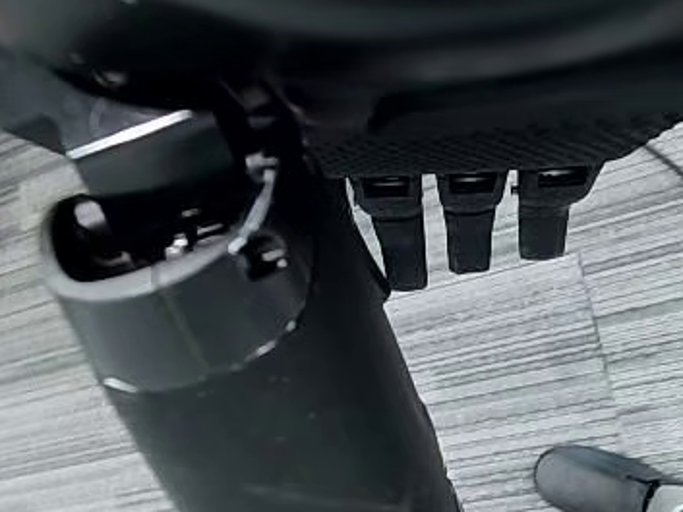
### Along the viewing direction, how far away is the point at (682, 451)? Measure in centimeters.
I'd estimate 51.1 cm.

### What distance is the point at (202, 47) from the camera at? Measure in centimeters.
It's about 5.8 cm away.

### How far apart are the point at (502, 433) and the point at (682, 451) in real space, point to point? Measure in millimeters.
It's about 170 mm.

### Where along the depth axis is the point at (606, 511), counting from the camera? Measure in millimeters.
Somewhere near 499 mm.

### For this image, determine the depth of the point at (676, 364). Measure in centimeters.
Maybe 53.0 cm.

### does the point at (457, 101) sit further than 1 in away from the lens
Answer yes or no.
yes

